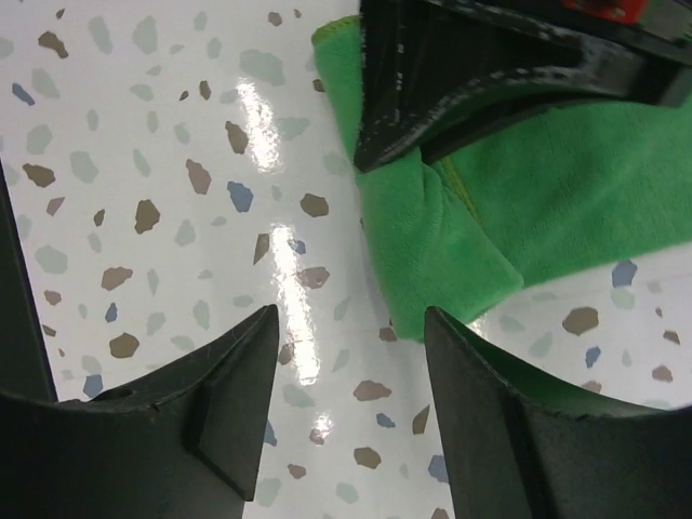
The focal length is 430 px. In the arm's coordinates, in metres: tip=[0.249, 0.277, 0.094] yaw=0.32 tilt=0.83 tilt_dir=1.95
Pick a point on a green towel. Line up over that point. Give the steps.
Green towel: pixel (580, 188)
Where the gripper would land: (362, 291)
Gap right in the picture: about 0.112 m
Gap up in the picture: about 0.055 m
Picture right, in the arm's axes = (cos(yaw), sin(yaw)) = (cos(0.32), sin(0.32)) = (0.949, 0.315)
Picture up, in the arm's axes = (-sin(yaw), cos(yaw)) = (-0.315, 0.949)
Move = gap right * picture right + gap up * picture up = 0.112 * (0.949, 0.315) + 0.055 * (-0.315, 0.949) = (0.089, 0.087) m
Goal = tip + move = (0.249, 0.277) + (0.089, 0.087) = (0.338, 0.364) m
Length of the move = sqrt(0.089^2 + 0.087^2) = 0.124 m
Lined up to begin with (within 0.02 m)? 0.124 >= 0.02, so no
